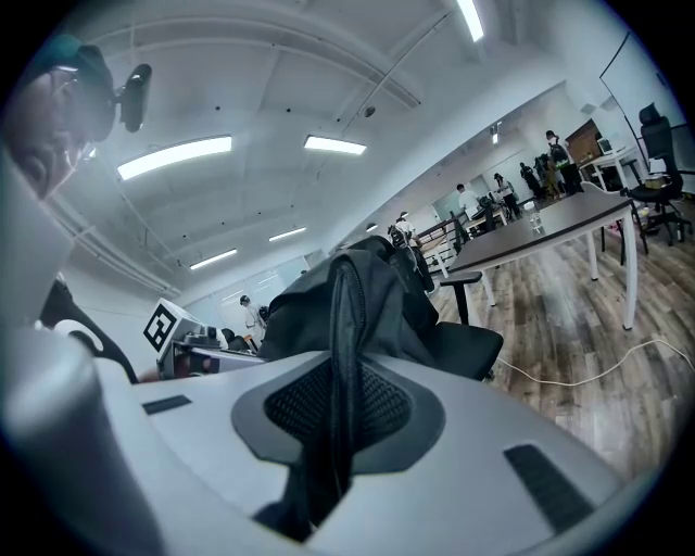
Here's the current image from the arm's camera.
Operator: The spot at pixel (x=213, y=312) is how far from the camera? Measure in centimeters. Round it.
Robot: ~375 centimeters
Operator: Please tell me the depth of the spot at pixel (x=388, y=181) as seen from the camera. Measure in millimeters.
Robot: ~3678 millimeters
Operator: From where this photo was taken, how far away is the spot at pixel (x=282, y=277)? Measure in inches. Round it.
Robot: ~203 inches
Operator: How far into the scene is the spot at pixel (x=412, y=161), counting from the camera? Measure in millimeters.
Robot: ~3063 millimeters
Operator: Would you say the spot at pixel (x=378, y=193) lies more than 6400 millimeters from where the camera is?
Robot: No
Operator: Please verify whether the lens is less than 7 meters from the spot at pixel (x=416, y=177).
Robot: Yes
